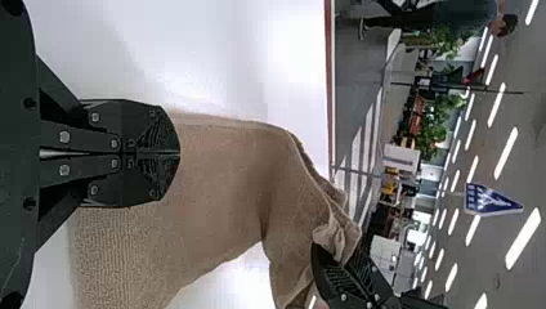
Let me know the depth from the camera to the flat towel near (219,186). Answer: 304 millimetres
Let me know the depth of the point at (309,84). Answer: 495 millimetres
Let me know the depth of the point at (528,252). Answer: 4199 millimetres
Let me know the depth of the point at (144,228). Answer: 220 millimetres
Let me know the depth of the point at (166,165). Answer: 173 millimetres
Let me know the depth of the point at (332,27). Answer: 2883 millimetres
